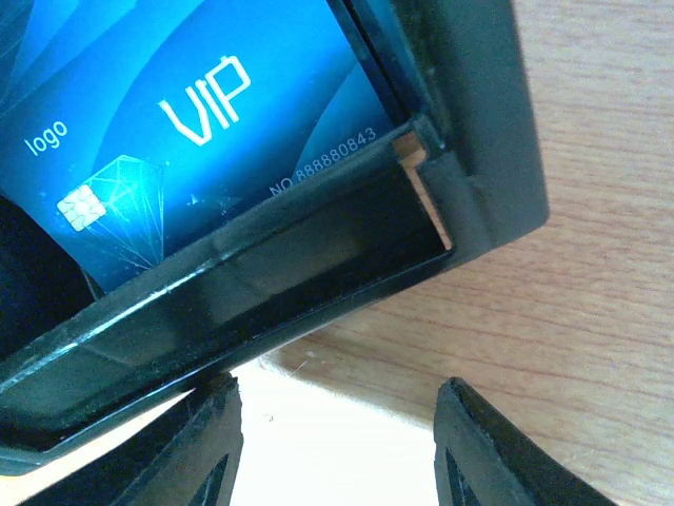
Question: Measure the straight-line distance from the point at (162, 108) to the point at (190, 254). [inches]
Answer: 1.2 inches

Question: which is nearer, the point at (614, 244) or the point at (239, 261)
Answer: The point at (239, 261)

Question: Tell me the distance from the camera to the point at (127, 292). [inches]
Answer: 2.6 inches

Question: By what amount is the point at (384, 407) deeper than the point at (162, 108), in inches?
Answer: 1.0 inches

Question: quick check: the point at (591, 309) or the point at (190, 254) closer to cam?
Answer: The point at (190, 254)

Question: Estimate the real-world distance between the point at (614, 244) and the point at (127, 292). [inches]
Answer: 3.7 inches

